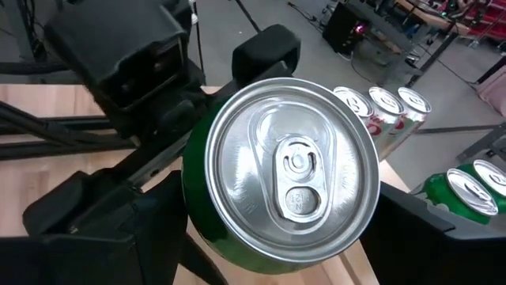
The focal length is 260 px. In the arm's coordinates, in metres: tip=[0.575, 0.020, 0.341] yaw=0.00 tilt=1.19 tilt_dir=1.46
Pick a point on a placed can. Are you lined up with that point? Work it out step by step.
Placed can: at (451, 189)
Where the gripper would land if lowered straight down: (276, 183)
Offset right in the picture ~ 0.223 m
Offset up in the picture ~ 0.091 m, ignoring height (the point only appears below the landing spot because of the viewpoint)
Picture right, in the arm's axes = (cos(yaw), sin(yaw)) = (cos(0.00), sin(0.00)) = (1.000, 0.000)
Picture up, in the arm's axes = (-sin(yaw), cos(yaw)) = (0.000, 1.000)
Move = offset right * picture right + offset up * picture up = 0.223 * (1.000, 0.000) + 0.091 * (0.000, 1.000) = (0.223, 0.091) m
Target = tip + move = (0.575, 0.020) + (0.223, 0.091) = (0.798, 0.111) m
Distance to move = sqrt(0.223**2 + 0.091**2) = 0.241 m
Lined up (within 0.02 m)? 0.241 >= 0.02, so no
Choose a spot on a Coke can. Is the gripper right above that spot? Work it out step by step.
Coke can: at (387, 105)
Where the gripper would land if lowered straight down: (276, 183)
Offset right in the picture ~ 0.194 m
Offset up in the picture ~ 0.214 m
Picture right, in the arm's axes = (cos(yaw), sin(yaw)) = (cos(0.00), sin(0.00)) = (1.000, 0.000)
Picture up, in the arm's axes = (-sin(yaw), cos(yaw)) = (0.000, 1.000)
Move = offset right * picture right + offset up * picture up = 0.194 * (1.000, 0.000) + 0.214 * (0.000, 1.000) = (0.194, 0.214) m
Target = tip + move = (0.575, 0.020) + (0.194, 0.214) = (0.769, 0.234) m
Distance to move = sqrt(0.194**2 + 0.214**2) = 0.289 m
Lined up (within 0.02 m)? 0.289 >= 0.02, so no
